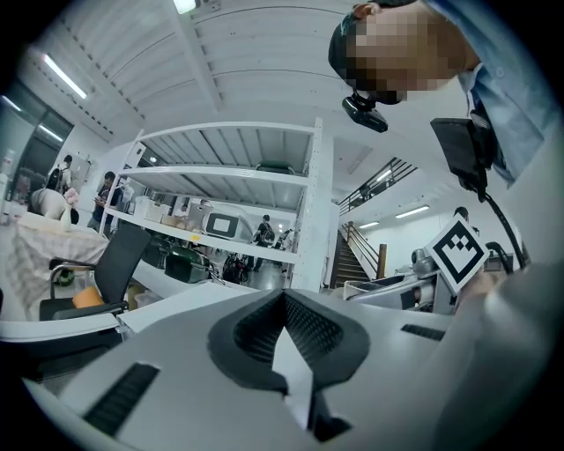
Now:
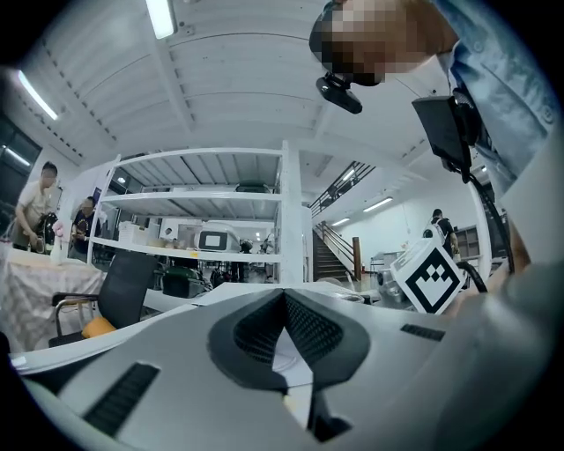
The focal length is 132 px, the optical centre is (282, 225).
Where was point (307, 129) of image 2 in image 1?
[345, 116]
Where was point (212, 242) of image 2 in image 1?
[221, 227]
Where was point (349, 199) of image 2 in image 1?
[382, 201]
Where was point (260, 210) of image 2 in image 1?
[283, 200]
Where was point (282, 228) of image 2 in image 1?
[304, 220]
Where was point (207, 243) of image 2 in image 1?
[215, 227]
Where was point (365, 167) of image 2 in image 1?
[404, 168]
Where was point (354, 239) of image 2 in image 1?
[381, 246]
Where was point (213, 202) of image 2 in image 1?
[228, 181]
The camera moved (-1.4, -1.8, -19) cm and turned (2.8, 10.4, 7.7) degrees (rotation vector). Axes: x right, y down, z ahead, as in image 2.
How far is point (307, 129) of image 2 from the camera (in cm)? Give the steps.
Match in image 1: (345, 116)
Lens distortion: too large to triangulate
Depth: about 178.5 cm
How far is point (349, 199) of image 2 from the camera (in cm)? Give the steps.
Match in image 1: (382, 201)
Lens distortion: too large to triangulate
Depth: about 419.6 cm
